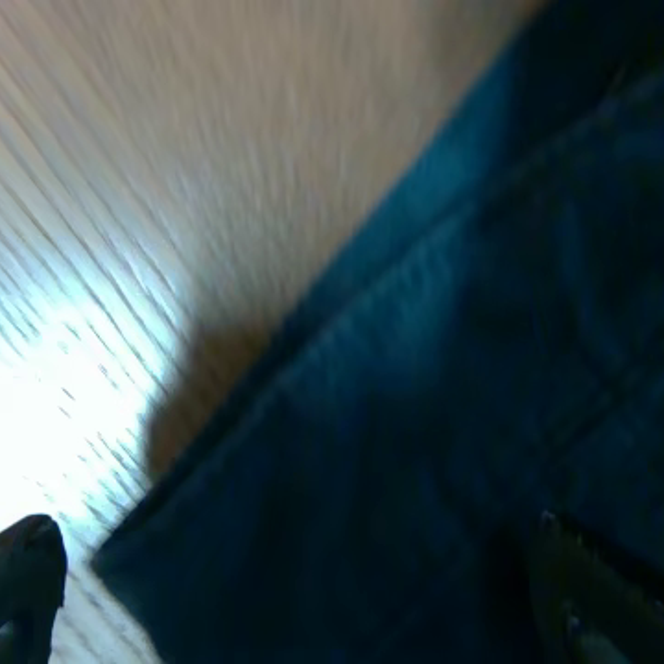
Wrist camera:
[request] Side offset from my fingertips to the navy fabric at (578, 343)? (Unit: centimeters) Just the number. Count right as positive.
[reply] +5.7
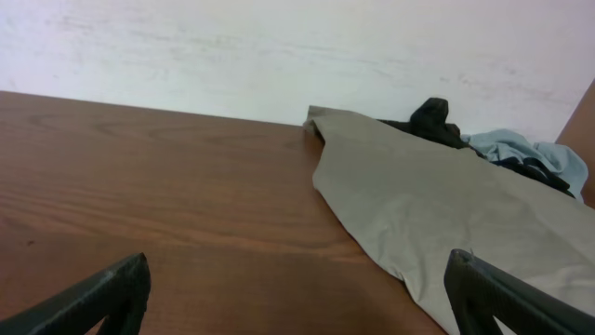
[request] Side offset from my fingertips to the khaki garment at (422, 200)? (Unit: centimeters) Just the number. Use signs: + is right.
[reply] +15.6
